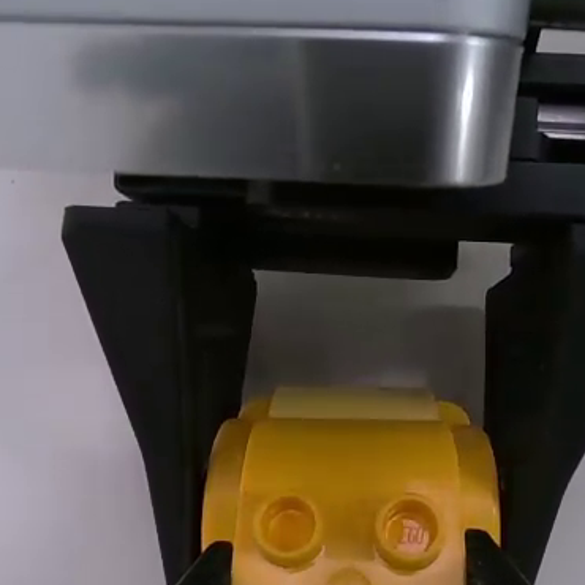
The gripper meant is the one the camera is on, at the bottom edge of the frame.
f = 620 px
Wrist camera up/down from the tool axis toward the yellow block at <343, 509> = up
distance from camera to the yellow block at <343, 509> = 3 inches
